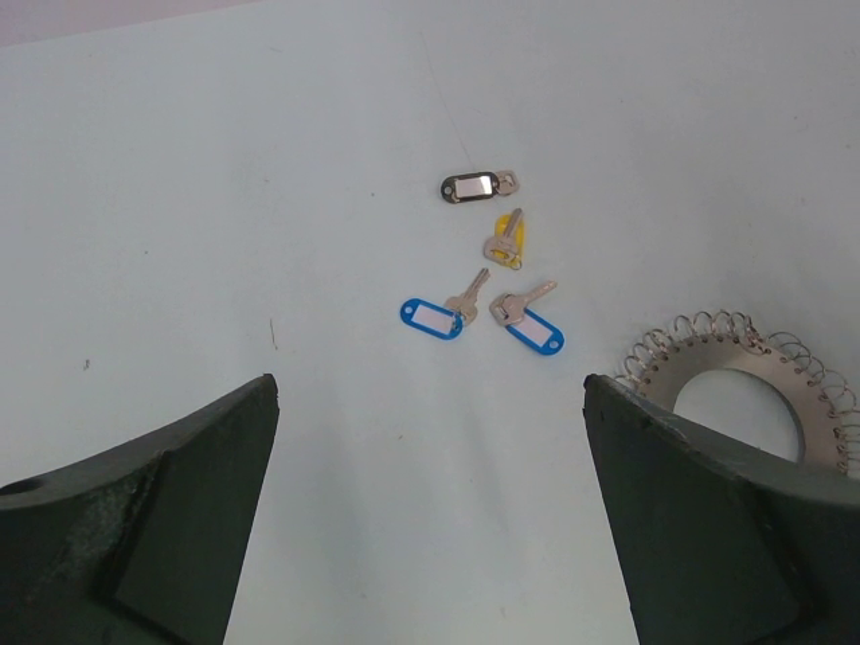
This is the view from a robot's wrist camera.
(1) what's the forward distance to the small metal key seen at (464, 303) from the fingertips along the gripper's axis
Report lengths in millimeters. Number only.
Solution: 185
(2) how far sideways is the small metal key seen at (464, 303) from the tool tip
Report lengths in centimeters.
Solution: 2.5 to the right
